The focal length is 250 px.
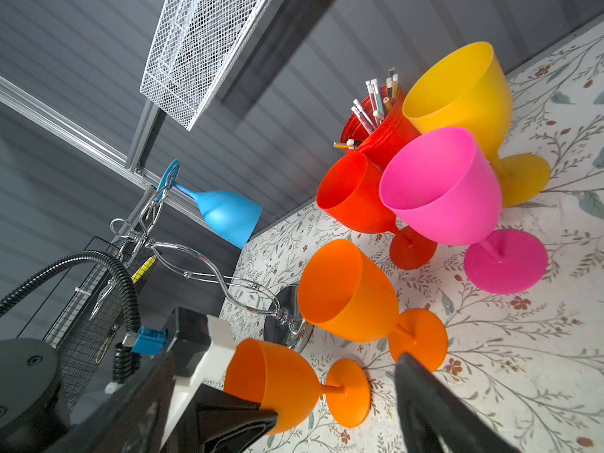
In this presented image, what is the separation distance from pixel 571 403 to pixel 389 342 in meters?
0.165

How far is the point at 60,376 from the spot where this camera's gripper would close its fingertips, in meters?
0.150

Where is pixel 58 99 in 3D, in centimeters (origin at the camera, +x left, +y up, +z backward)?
(68.1, 33.2, -65.2)

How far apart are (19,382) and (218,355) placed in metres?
0.104

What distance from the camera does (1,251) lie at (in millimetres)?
558

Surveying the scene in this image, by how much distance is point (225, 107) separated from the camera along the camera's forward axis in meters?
0.589

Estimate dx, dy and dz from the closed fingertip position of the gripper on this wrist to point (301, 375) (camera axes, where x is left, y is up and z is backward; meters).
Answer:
(-0.006, -0.099, -0.177)

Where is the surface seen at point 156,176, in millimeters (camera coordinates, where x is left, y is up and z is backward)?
(501, 159, -831)

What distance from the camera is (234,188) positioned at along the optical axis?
2.660 ft

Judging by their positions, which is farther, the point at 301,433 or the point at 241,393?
the point at 301,433

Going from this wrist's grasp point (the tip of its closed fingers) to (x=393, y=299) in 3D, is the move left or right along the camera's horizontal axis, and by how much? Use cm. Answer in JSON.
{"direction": "right", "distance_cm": 9.6}

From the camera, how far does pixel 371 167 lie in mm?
300

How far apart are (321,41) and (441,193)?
1.145 ft

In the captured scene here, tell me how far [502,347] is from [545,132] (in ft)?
0.838

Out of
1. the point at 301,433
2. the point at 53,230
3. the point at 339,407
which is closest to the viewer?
the point at 339,407

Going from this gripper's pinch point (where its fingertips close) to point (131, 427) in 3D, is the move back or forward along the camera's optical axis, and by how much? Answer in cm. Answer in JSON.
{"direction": "back", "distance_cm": 3.0}

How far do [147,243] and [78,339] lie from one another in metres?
0.449

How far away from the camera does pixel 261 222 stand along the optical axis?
93.5 cm

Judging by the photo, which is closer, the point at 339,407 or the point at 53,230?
the point at 339,407

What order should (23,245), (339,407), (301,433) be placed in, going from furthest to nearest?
(23,245) → (301,433) → (339,407)

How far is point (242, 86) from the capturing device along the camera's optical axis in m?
0.543

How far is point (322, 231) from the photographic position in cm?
60.8

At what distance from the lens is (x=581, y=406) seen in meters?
0.218

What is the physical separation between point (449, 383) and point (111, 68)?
0.831 metres

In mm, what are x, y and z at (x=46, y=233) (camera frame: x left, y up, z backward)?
(677, -18, -624)

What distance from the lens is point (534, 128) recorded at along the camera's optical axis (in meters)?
0.351

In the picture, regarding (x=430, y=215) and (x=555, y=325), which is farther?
(x=555, y=325)
